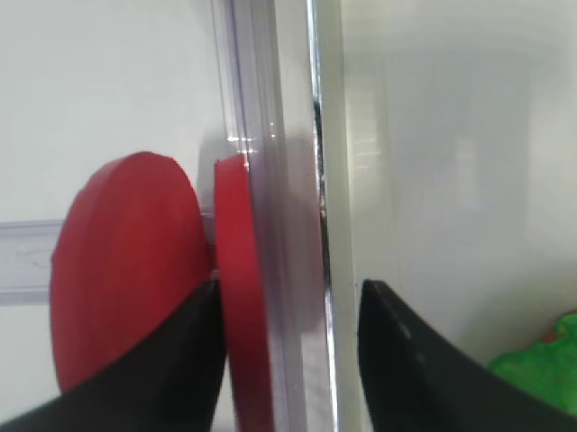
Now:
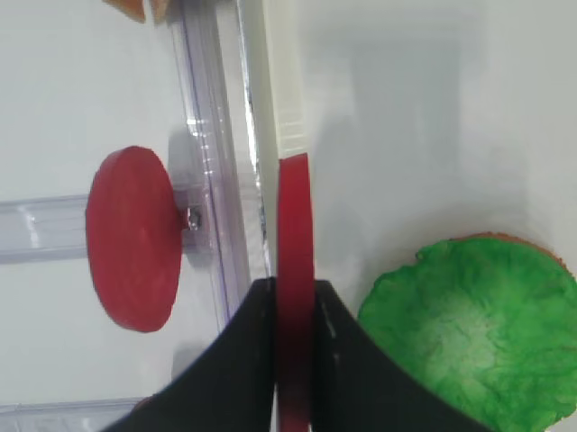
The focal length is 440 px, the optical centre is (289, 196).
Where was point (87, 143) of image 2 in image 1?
[94, 149]
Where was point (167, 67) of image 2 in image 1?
[202, 46]
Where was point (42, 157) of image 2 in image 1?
[36, 166]
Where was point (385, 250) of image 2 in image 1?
[500, 315]
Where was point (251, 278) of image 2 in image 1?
[304, 342]
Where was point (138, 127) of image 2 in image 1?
[160, 128]
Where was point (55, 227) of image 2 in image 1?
[48, 258]
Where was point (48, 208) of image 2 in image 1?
[40, 232]
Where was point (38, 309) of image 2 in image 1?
[24, 362]
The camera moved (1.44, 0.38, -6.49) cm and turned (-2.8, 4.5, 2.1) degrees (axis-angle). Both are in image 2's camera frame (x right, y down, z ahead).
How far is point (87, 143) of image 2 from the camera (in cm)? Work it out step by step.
Same point in image 1: (94, 149)
Lens distortion: small
Corrected for the turn = (94, 149) rotated by (2.8, -4.5, -2.1) degrees = (48, 133)
Disparity in x = 48 − 87 = -39 px
Pixels from centre = 48 − 289 = -241 px
Depth = (focal length × move right − pixels from centre × move ahead) / disparity = (440 × 1.44 − (-241) × (-6.49)) / (-39) = (633.6 − 1564.09) / (-39) = -930.49 / (-39) = 23.9 cm
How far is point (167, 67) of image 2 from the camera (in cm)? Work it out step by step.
Same point in image 1: (202, 46)
Lens distortion: small
Corrected for the turn = (202, 46) rotated by (2.8, -4.5, -2.1) degrees = (157, 22)
Disparity in y = 22 − 67 = -45 px
Pixels from centre = 22 − 196 = -174 px
Depth = (focal length × move down − pixels from centre × move ahead) / disparity = (440 × 0.38 − (-174) × (-6.49)) / (-45) = (167.2 − 1129.26) / (-45) = -962.06 / (-45) = 21.4 cm
